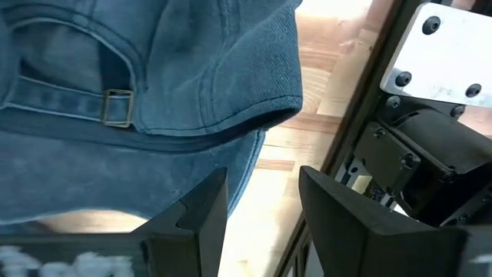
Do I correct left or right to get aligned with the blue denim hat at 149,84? left
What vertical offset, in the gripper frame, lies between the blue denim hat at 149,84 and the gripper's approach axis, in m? up: 0.034m
